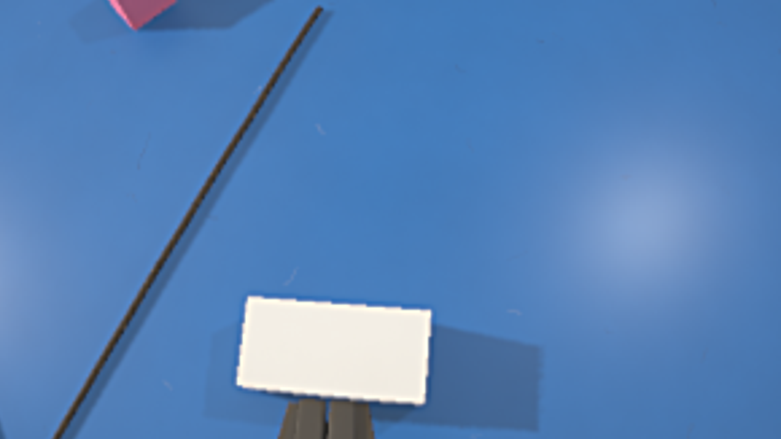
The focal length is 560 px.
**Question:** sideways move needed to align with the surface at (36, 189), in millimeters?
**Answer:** 173 millimeters left

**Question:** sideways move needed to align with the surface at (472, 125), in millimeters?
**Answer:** 61 millimeters right

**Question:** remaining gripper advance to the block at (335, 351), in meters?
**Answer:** 0.070 meters

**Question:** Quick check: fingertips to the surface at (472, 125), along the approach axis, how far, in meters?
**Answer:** 0.172 meters

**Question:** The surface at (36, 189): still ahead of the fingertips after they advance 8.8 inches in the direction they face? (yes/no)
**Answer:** no

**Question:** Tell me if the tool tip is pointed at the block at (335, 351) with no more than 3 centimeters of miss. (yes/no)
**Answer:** no

